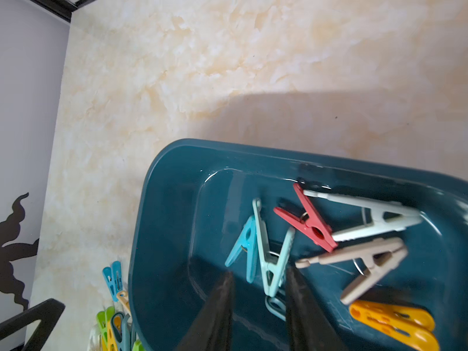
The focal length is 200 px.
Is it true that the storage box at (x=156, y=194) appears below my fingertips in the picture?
no

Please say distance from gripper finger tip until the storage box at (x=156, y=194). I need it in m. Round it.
0.13

